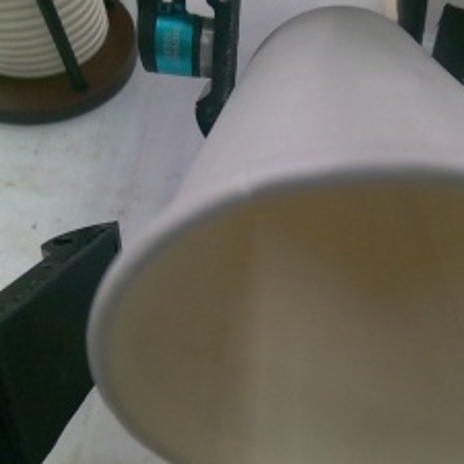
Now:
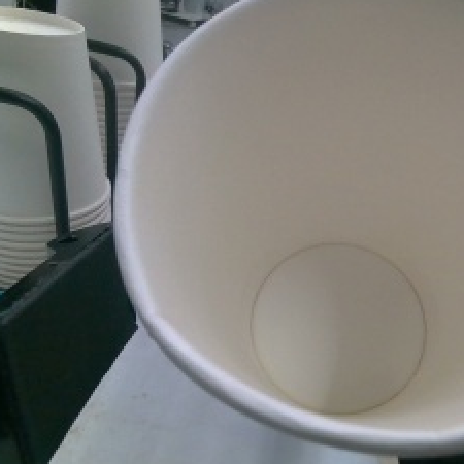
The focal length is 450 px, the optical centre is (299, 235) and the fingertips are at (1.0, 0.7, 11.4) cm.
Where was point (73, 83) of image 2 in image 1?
out of view
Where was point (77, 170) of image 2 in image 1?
out of view
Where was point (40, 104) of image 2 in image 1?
out of view
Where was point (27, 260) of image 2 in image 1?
[23, 42]
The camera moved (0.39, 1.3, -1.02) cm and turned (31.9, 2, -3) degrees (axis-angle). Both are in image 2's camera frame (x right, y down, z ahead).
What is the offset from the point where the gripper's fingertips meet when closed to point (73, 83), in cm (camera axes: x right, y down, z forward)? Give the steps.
Same point in image 1: out of view, so can't triangulate
Estimated depth ~ 21.6 cm
Right of the camera ~ -11.0 cm
Down from the camera ~ -7.4 cm
Offset = (right, down, depth) - fingertips = (-11.0, -7.4, 21.6) - (1.0, 0.7, 11.4) = (-12.0, -8.1, 10.2) cm
Between the fingers? no
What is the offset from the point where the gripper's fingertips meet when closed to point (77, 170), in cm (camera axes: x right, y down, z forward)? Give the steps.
Same point in image 1: out of view, so can't triangulate
Estimated depth ~ 23.4 cm
Right of the camera = (x - centre x) * depth / focal length = (77 - 299) * 23.4 / 450 = -11.5 cm
Down from the camera = (y - centre y) * depth / focal length = (170 - 235) * 23.4 / 450 = -3.4 cm
Offset = (right, down, depth) - fingertips = (-11.5, -3.4, 23.4) - (1.0, 0.7, 11.4) = (-12.5, -4.1, 12.0) cm
Between the fingers? no
